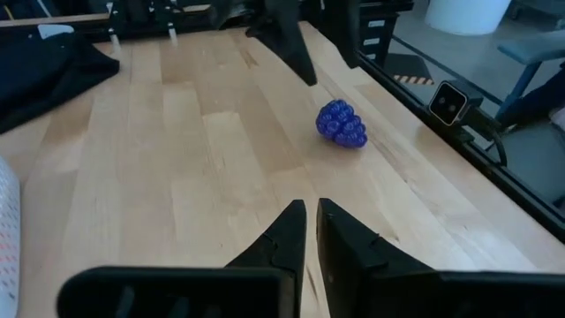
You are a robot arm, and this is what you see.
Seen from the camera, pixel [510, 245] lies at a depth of 254mm.
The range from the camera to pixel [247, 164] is 320mm.
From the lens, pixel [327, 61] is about 517mm away.
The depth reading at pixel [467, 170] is 323mm.
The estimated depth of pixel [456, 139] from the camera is 353mm.
